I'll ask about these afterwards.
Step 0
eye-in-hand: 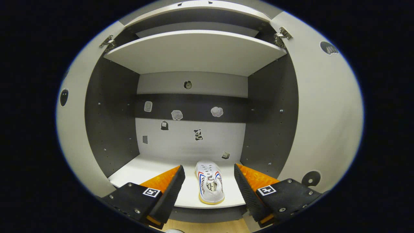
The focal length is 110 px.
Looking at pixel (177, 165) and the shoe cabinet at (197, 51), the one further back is pixel (177, 165).
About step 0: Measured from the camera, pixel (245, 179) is 0.097 meters away.
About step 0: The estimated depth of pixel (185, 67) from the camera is 0.353 meters.
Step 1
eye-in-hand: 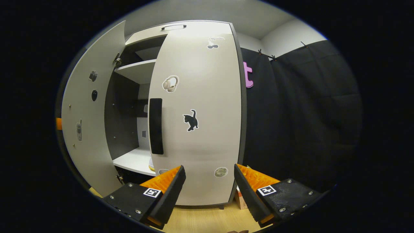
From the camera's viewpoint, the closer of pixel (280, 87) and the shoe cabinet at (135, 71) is the shoe cabinet at (135, 71).
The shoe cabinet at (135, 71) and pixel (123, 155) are 0.456 meters apart.
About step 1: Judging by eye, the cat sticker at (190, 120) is 0.253 meters from the camera.
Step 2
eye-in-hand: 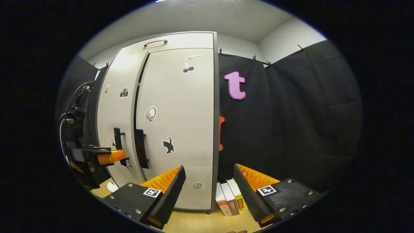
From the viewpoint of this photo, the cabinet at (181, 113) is 0.293 meters away.
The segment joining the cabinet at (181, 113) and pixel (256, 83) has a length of 0.819 meters.
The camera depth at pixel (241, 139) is 0.759 meters.
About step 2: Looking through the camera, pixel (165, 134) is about 0.287 meters away.
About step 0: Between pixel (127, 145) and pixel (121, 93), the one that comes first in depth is pixel (121, 93).
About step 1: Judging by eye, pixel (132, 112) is 0.485 meters from the camera.
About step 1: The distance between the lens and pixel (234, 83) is 0.266 meters.
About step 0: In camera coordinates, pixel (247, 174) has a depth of 0.109 meters.
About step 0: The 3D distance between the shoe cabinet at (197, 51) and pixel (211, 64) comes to 0.095 meters.
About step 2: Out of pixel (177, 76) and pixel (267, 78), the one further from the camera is pixel (267, 78).
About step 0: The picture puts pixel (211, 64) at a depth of 0.316 meters.
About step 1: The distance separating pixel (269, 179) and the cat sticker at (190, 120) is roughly 0.217 meters.
